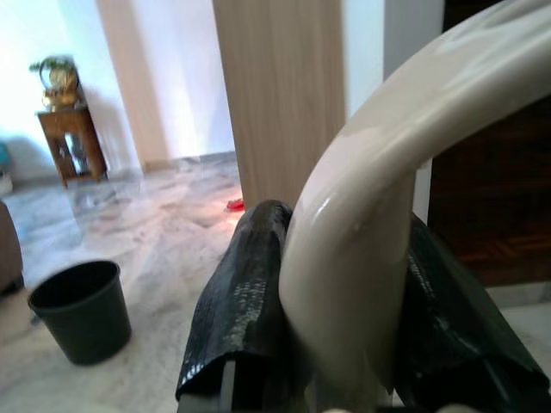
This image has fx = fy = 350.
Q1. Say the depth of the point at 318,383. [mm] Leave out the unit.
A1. 60

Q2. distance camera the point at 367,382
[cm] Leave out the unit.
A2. 6.0

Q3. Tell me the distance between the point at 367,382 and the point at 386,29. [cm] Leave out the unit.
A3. 95.1

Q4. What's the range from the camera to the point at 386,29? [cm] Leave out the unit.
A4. 85.5

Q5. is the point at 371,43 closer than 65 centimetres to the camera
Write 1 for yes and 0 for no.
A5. 0

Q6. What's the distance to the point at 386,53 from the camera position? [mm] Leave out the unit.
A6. 868

